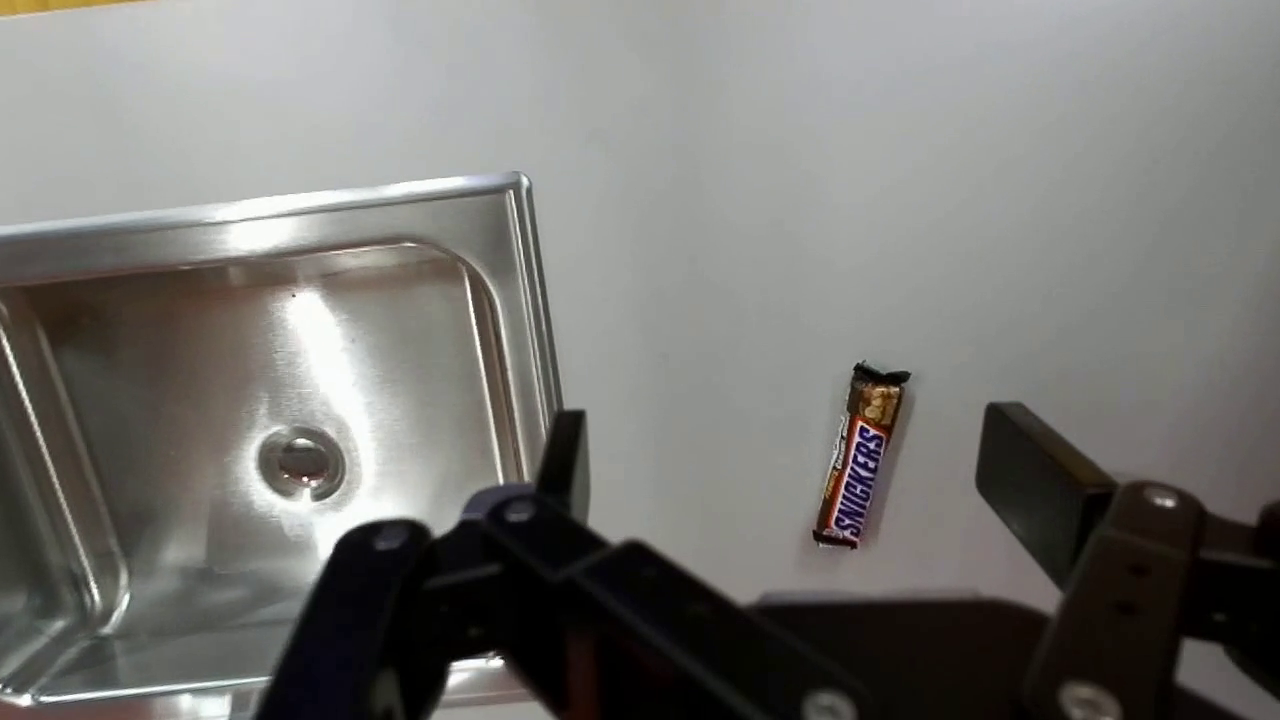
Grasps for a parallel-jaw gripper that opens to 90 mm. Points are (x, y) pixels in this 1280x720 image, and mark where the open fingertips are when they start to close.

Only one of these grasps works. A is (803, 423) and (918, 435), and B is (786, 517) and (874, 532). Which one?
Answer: A

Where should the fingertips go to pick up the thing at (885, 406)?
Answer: [[817, 448], [889, 459]]

